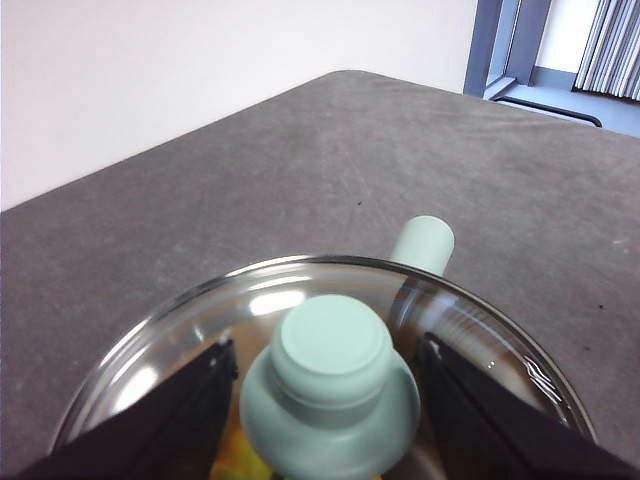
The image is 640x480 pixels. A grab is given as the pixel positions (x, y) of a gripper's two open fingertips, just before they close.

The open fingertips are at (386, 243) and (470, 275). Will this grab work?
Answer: Yes

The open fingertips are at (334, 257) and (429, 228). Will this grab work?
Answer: No

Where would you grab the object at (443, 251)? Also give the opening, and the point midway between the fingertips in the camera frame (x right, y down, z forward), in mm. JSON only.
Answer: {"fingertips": [[374, 263], [460, 290]], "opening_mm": 53, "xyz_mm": [52, 21, 269]}

